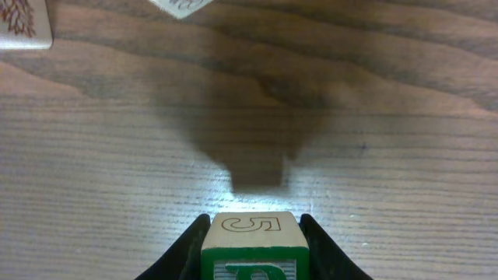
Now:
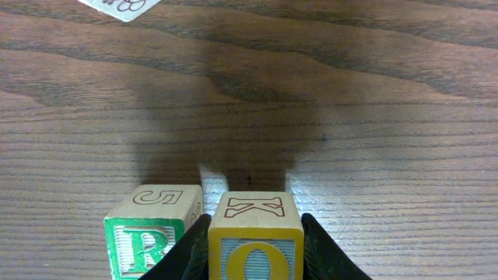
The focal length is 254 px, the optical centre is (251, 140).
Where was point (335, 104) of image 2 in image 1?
[379, 114]
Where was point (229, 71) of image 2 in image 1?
[278, 75]
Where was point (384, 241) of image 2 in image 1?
[409, 247]
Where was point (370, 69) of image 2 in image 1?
[418, 82]
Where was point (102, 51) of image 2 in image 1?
[151, 46]
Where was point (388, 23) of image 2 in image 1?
[441, 38]
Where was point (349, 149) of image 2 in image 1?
[387, 158]
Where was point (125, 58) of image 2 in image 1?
[174, 55]
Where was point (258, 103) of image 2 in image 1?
[304, 108]
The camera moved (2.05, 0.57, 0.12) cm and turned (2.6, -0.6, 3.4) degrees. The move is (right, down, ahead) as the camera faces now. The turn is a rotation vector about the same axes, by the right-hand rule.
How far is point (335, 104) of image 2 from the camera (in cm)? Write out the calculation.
Same point in image 1: (379, 114)
Lens distortion: small
With the camera's turn undone = (379, 114) rotated by (-2.6, 0.6, -3.4) degrees = (380, 118)
Shift in x = 380 - 335 = 45 px
Pixels from centre = 380 - 251 = 129 px
Depth = (focal length * move right - pixels from centre * move ahead) / shift = (254 * 2.05 - 129 * 0.12) / 45 = (520.7 - 15.48) / 45 = 505.22 / 45 = 11.2 cm
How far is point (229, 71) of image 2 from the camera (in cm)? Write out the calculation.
Same point in image 1: (278, 75)
Lens distortion: small
With the camera's turn undone = (278, 75) rotated by (-2.6, 0.6, -3.4) degrees = (277, 86)
Shift in x = 277 - 229 = 48 px
Pixels from centre = 277 - 251 = 26 px
Depth = (focal length * move right - pixels from centre * move ahead) / shift = (254 * 2.05 - 26 * 0.12) / 48 = (520.7 - 3.12) / 48 = 517.58 / 48 = 10.8 cm
